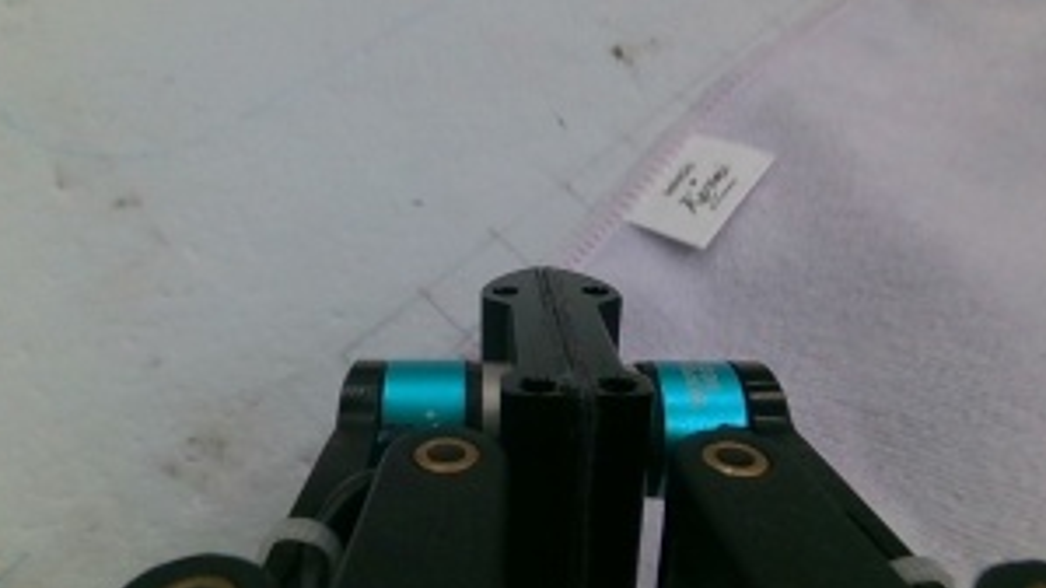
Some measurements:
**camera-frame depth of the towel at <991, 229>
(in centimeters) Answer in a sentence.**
The camera depth at the towel at <991, 229> is 16.4 cm.

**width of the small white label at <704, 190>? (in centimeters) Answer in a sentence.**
Side to side, the width of the small white label at <704, 190> is about 1.7 cm.

